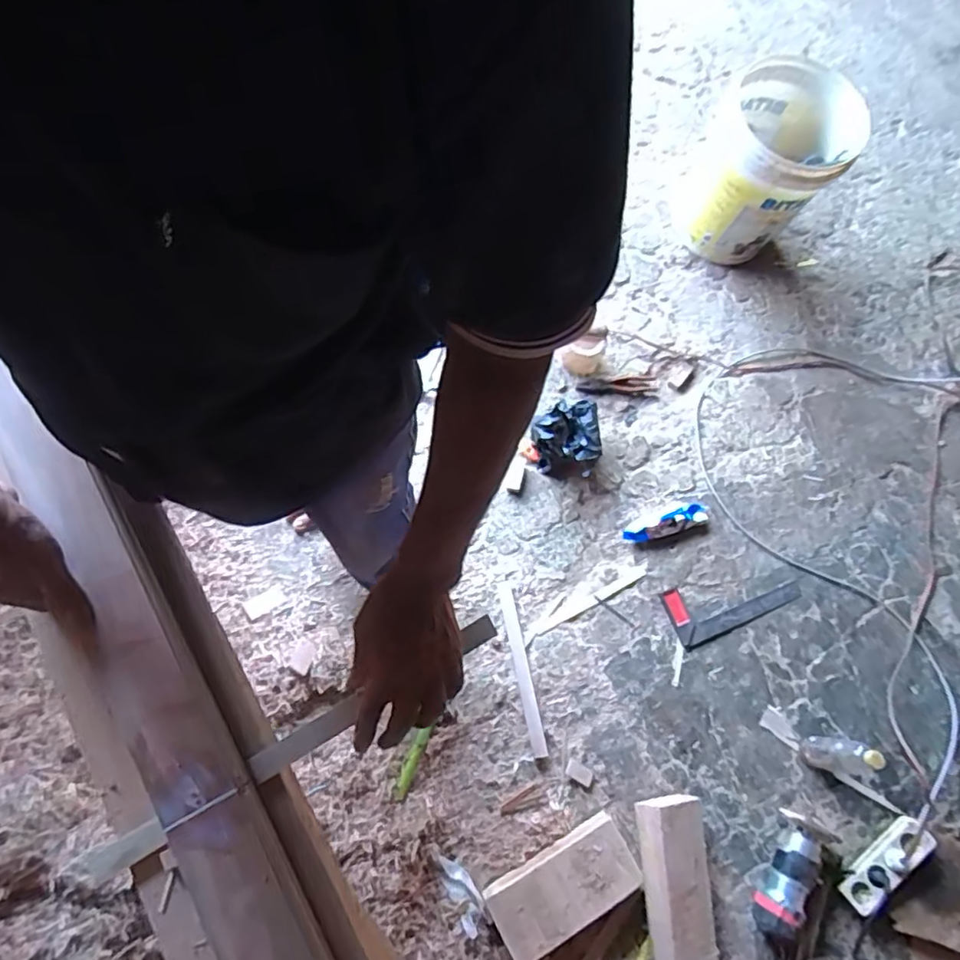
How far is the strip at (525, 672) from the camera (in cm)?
123.6
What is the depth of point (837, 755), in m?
1.106
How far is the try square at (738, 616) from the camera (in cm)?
131.5
